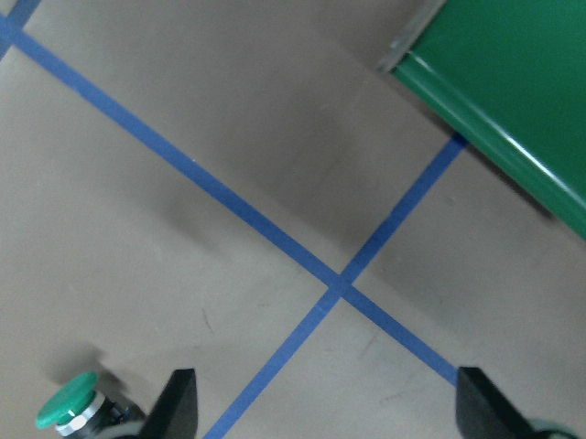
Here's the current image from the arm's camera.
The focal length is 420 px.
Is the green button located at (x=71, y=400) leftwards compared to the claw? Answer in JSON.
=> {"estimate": true}
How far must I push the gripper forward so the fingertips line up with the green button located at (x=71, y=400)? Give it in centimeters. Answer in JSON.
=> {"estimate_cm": 6.6}
